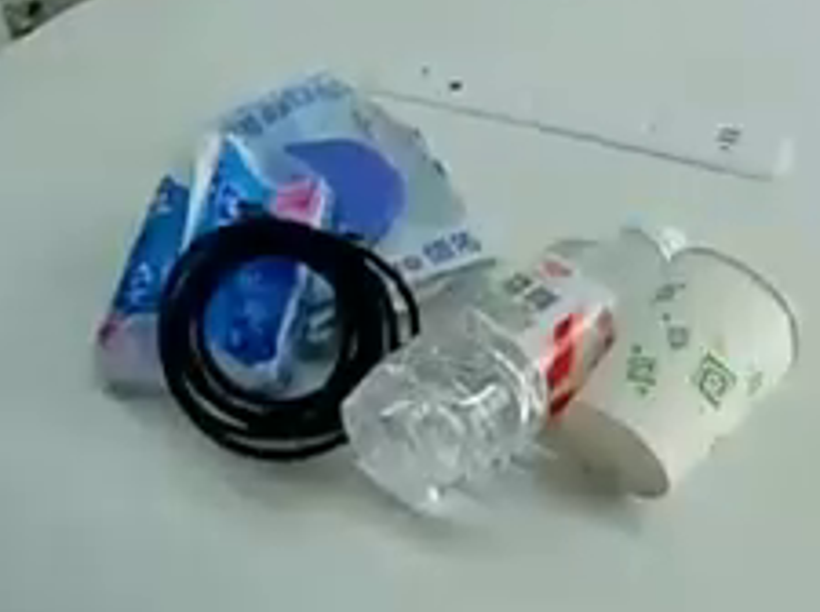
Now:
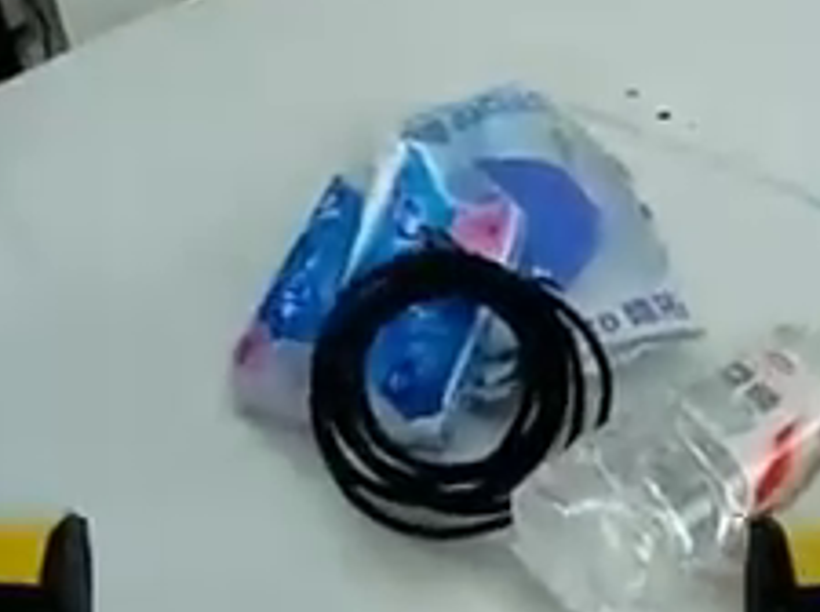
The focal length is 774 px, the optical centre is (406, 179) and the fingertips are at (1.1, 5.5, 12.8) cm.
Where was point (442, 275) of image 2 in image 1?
[259, 239]
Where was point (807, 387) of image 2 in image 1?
[583, 287]
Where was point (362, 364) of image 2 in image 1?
[202, 325]
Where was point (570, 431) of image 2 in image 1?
[386, 356]
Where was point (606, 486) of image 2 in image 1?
[418, 391]
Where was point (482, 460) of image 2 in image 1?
[317, 392]
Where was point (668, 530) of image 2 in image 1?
[477, 422]
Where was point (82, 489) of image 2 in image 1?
out of view
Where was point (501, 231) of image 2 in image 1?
[311, 202]
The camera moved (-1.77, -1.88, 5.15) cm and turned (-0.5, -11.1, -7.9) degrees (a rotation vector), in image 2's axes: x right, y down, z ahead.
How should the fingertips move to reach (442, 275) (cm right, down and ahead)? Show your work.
Same point in image 1: (259, 239)
Lens distortion: small
Corrected for the turn = (259, 239) rotated by (0.5, 11.1, 7.9) degrees = (404, 221)
Shift in y = 221 − 275 = -54 px
Pixels from centre = 221 − 179 = 42 px
Depth = (focal length × move down − pixels from centre × move ahead) / shift = (774 × (-1.88) − 42 × 5.15) / (-54) = (-1455.12 − 216.3) / (-54) = -1671.42 / (-54) = 31.0 cm
Right of the camera = (x − centre x) × depth / focal length = (442 − 406) × 31.0 / 774 = 1.4 cm
Down from the camera = (y − centre y) × depth / focal length = (275 − 179) × 31.0 / 774 = 3.8 cm
From the fingertips = (right, down, depth) − fingertips = (1.4, 3.8, 31.0) − (1.1, 5.5, 12.8) = (0.3, -1.7, 18.2) cm
Would the fingertips close on that exact spot? no
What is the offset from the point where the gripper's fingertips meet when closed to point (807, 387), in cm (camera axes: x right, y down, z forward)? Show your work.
Same point in image 1: (583, 287)
Lens distortion: too large to triangulate
Depth by eye ≈ 23.7 cm
Right of the camera ≈ 14.0 cm
Down from the camera ≈ 7.3 cm
From the fingertips = (right, down, depth) − fingertips = (14.0, 7.3, 23.7) − (1.1, 5.5, 12.8) = (12.9, 1.8, 10.9) cm
Would the fingertips close on that exact spot? no
